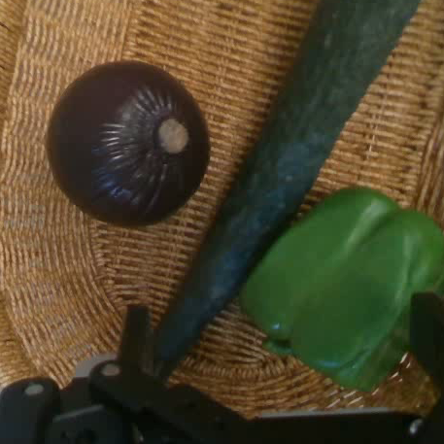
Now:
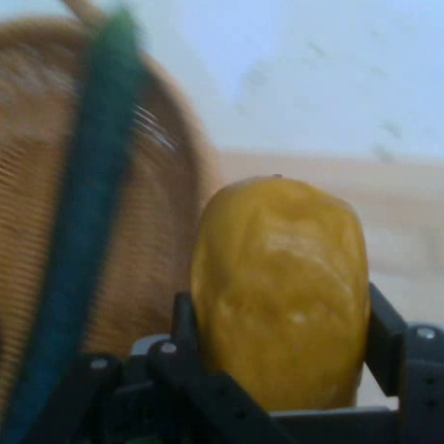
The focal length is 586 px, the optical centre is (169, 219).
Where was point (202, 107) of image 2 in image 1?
out of view
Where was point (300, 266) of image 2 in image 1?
out of view
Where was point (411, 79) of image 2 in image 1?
out of view
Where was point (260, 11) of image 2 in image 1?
out of view
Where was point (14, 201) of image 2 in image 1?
out of view
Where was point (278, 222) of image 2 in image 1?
out of view
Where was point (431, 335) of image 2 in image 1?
out of view
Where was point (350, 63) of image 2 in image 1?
out of view
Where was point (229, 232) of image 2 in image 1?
out of view
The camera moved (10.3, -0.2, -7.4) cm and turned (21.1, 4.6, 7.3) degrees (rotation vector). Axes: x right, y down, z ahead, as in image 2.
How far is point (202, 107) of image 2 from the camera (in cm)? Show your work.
Same point in image 1: out of view, so can't triangulate
Depth ~ 40.5 cm
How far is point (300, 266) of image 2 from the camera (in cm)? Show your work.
Same point in image 1: out of view, so can't triangulate
Depth ~ 15.2 cm
